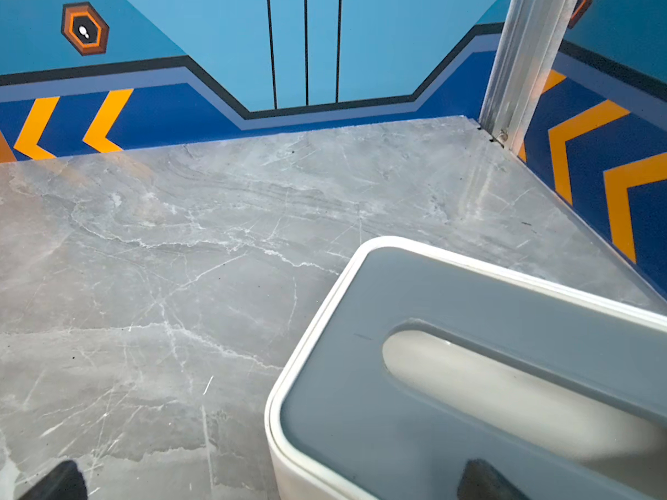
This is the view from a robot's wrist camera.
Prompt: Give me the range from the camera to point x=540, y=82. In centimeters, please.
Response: 44.5 cm.

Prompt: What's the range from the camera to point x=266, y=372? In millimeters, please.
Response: The depth is 210 mm.

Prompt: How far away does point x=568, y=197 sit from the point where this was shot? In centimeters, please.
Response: 42.4 cm.

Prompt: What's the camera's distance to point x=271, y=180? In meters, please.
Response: I'd estimate 0.358 m.

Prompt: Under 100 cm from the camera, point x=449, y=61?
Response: yes

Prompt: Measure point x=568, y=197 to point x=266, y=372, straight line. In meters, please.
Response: approx 0.367 m

